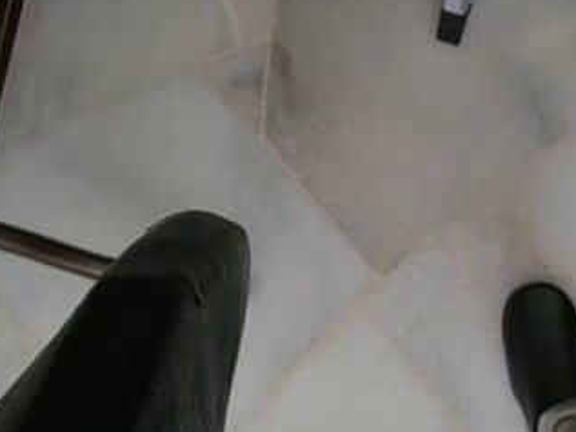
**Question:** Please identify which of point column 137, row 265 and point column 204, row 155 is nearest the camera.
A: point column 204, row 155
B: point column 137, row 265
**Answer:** B

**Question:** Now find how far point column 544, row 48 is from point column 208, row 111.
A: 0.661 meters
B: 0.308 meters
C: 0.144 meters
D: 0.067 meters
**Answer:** B

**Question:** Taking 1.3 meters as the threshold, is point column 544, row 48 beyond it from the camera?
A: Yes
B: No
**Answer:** B

